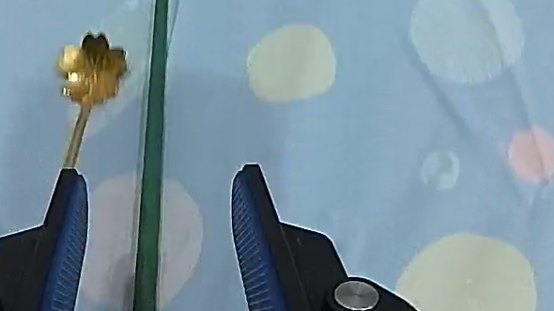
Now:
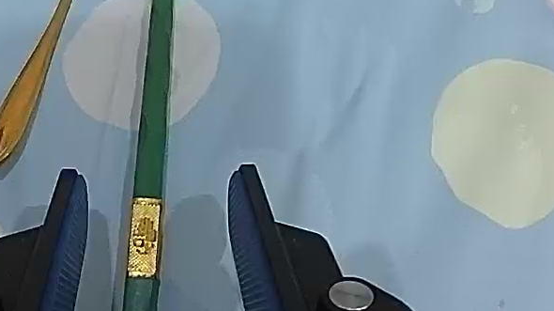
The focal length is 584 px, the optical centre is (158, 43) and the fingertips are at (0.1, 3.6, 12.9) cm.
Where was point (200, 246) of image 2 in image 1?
out of view
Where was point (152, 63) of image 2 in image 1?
[143, 249]
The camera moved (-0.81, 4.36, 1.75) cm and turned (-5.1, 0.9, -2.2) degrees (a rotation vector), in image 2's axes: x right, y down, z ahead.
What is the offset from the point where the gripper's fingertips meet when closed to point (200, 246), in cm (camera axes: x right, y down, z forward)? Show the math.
Same point in image 1: out of view, so can't triangulate
Estimated depth ≈ 13.4 cm
Right of the camera ≈ 1.0 cm
Down from the camera ≈ 4.9 cm
Offset = (right, down, depth) - fingertips = (1.0, 4.9, 13.4) - (0.1, 3.6, 12.9) = (0.9, 1.3, 0.5) cm
If I closed now, would that point be between the fingertips? maybe
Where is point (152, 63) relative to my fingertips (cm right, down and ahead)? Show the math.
Same point in image 1: (143, 249)
Lens distortion: too large to triangulate
Estimated depth ≈ 16.5 cm
Right of the camera = (x - centre x) × depth / focal length = (152 - 158) × 16.5 / 584 = -0.2 cm
Down from the camera = (y - centre y) × depth / focal length = (63 - 43) × 16.5 / 584 = 0.6 cm
Offset = (right, down, depth) - fingertips = (-0.2, 0.6, 16.5) - (0.1, 3.6, 12.9) = (-0.3, -3.0, 3.6) cm
If I closed now, would that point be between the fingertips? no
